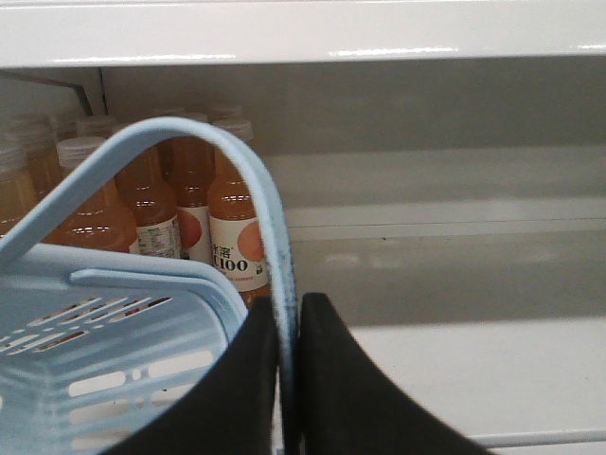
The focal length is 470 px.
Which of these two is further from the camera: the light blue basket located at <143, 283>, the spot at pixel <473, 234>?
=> The spot at pixel <473, 234>
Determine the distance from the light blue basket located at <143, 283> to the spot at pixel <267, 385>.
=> 16.3 cm
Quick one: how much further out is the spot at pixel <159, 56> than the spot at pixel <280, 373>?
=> 10.5 cm
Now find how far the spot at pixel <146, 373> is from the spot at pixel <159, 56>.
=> 20.7 cm
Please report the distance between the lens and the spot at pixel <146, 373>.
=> 30.8 cm
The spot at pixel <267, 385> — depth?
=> 7.5 cm
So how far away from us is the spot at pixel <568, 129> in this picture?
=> 60.6 cm
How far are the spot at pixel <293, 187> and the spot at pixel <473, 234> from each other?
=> 26.5 cm
